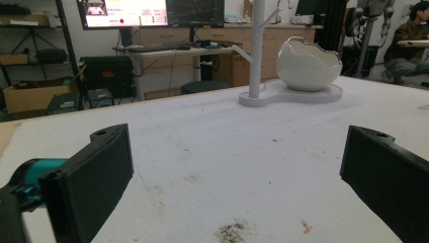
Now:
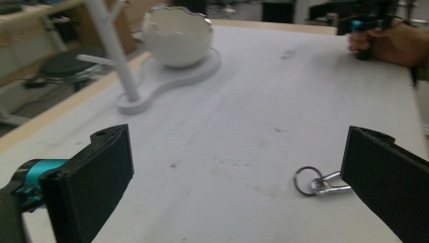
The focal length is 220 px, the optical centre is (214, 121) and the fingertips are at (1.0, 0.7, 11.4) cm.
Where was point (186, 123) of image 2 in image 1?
[294, 122]
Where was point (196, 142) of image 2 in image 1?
[301, 134]
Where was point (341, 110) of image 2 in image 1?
out of view
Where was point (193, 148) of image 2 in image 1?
[297, 136]
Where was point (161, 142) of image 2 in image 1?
[267, 126]
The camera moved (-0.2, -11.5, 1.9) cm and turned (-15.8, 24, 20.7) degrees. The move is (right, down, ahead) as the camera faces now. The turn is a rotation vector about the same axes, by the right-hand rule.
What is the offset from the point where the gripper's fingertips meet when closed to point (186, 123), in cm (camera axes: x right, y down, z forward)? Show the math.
In image 1: (294, 122)
Lens distortion: small
Corrected for the turn = (294, 122) rotated by (15.8, -24, -20.7) degrees = (186, 50)
Disparity in y = 50 − 123 = -73 px
Pixels from centre = 50 − 121 = -71 px
Depth = (focal length × move down − pixels from centre × move ahead) / disparity = (220 × (-11.5) − (-71) × 1.9) / (-73) = (-2530 − (-134.9)) / (-73) = -2395.1 / (-73) = 32.8 cm
Right of the camera = (x − centre x) × depth / focal length = (186 − 214) × 32.8 / 220 = -4.2 cm
Down from the camera = (y − centre y) × depth / focal length = (123 − 121) × 32.8 / 220 = 0.3 cm
Offset = (right, down, depth) − fingertips = (-4.2, 0.3, 32.8) − (1.0, 0.7, 11.4) = (-5.2, -0.4, 21.4) cm
Between the fingers? no
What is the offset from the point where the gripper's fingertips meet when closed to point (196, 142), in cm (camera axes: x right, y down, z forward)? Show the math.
In image 1: (301, 134)
Lens distortion: small
Corrected for the turn = (301, 134) rotated by (15.8, -24, -20.7) degrees = (195, 60)
Disparity in y = 60 − 142 = -82 px
Pixels from centre = 60 − 121 = -61 px
Depth = (focal length × move down − pixels from centre × move ahead) / disparity = (220 × (-11.5) − (-61) × 1.9) / (-82) = (-2530 − (-115.9)) / (-82) = -2414.1 / (-82) = 29.4 cm
Right of the camera = (x − centre x) × depth / focal length = (196 − 214) × 29.4 / 220 = -2.4 cm
Down from the camera = (y − centre y) × depth / focal length = (142 − 121) × 29.4 / 220 = 2.8 cm
Offset = (right, down, depth) − fingertips = (-2.4, 2.8, 29.4) − (1.0, 0.7, 11.4) = (-3.4, 2.1, 18.0) cm
Between the fingers? no
